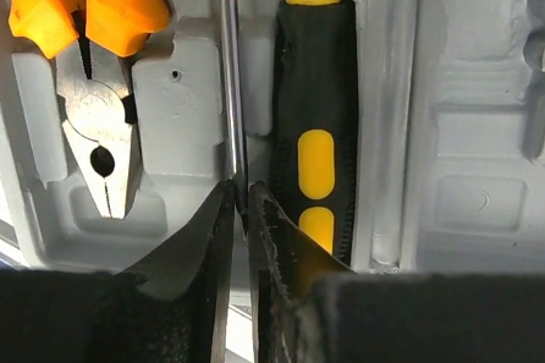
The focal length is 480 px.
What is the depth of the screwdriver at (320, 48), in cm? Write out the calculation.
Actual span ~ 2.2 cm
Edges: (274, 47), (356, 50)
Apparent span = sqrt((356 - 274)**2 + (50 - 47)**2) = 82 px
Depth = focal length * actual span / apparent span = 480 * 2.2 / 82 = 12.9 cm
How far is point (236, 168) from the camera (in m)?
0.14
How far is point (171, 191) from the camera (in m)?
0.16
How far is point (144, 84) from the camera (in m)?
0.14
